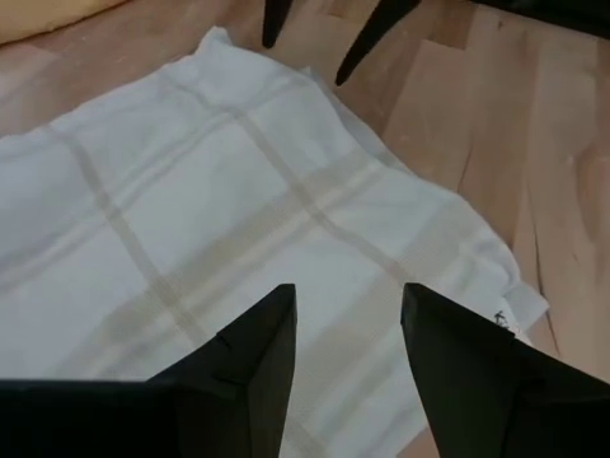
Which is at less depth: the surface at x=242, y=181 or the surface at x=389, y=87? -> surface at x=242, y=181
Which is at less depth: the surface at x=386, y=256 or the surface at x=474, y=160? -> surface at x=386, y=256
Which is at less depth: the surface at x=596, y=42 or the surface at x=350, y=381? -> surface at x=350, y=381
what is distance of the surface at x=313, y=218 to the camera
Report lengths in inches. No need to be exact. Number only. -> 9
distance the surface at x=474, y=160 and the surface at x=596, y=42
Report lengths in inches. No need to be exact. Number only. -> 8
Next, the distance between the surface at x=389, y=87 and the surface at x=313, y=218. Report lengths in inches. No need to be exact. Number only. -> 5
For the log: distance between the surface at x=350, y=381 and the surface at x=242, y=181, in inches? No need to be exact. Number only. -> 5
